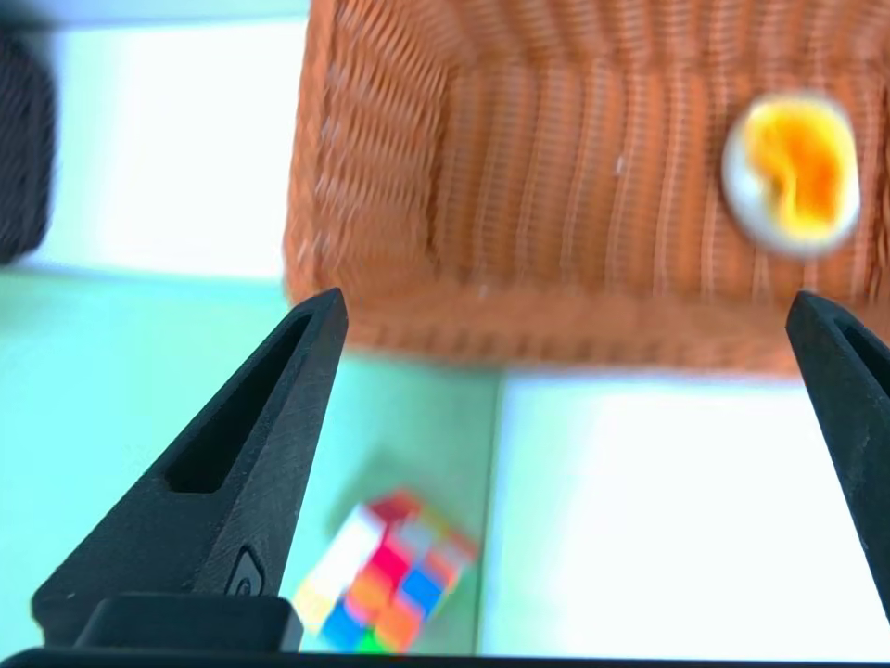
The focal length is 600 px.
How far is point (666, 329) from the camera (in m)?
0.243
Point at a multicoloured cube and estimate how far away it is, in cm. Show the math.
Position in the image: (383, 575)
Opposite edges: (333, 541), (430, 615)
Apparent size = √((430 - 333)² + (615 - 541)²) = 122 px
True size ≈ 5.5 cm
Depth = focal length · true size / apparent size = 600 · 5.5 / 122 = 27.0 cm
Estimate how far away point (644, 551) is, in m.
0.304
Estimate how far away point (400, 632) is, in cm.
26.3
